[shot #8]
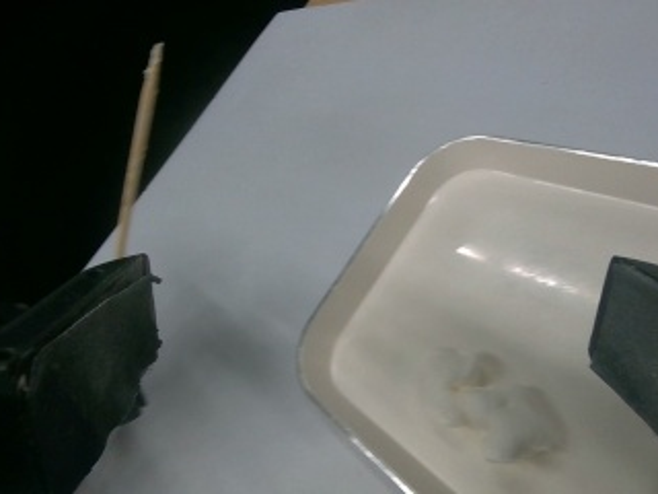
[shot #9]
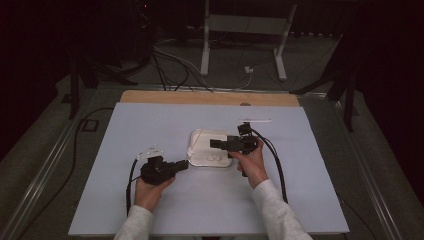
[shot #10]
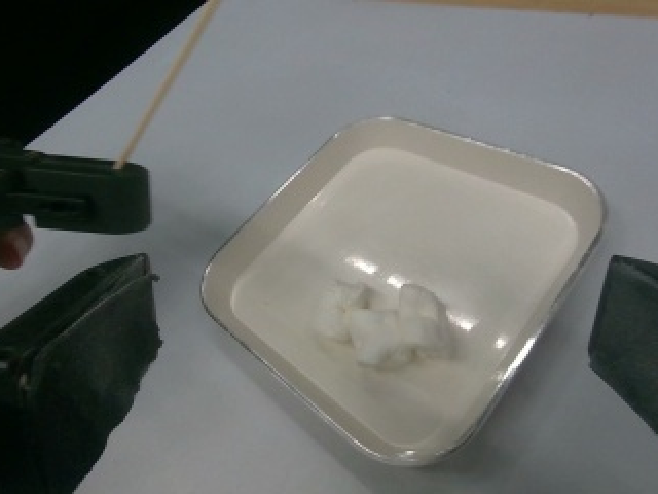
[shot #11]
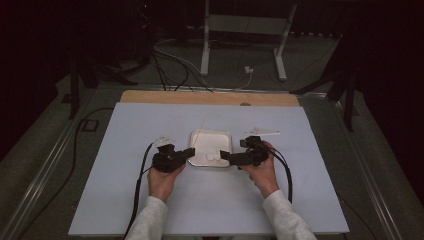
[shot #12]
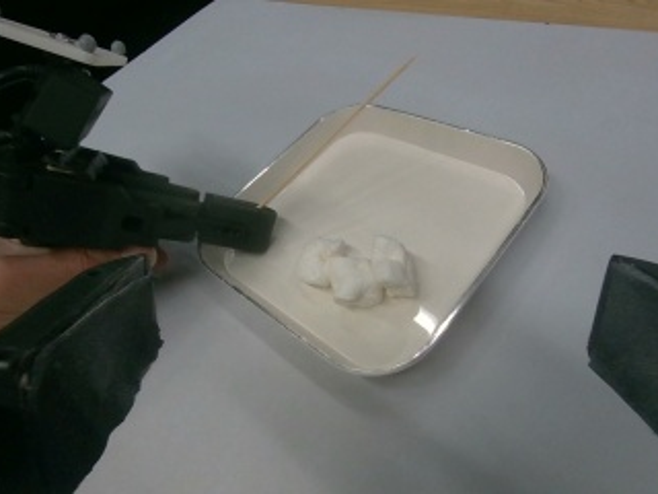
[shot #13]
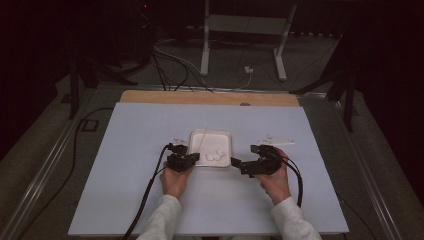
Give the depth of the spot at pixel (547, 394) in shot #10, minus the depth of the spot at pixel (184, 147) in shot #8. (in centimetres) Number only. -30.2
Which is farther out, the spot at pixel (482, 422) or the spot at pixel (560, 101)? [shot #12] spot at pixel (560, 101)
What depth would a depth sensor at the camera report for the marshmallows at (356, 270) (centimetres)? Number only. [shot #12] 21.0
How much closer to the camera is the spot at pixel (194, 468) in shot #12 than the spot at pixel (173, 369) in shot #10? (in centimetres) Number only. 3.0
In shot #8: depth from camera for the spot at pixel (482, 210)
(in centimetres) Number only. 22.1
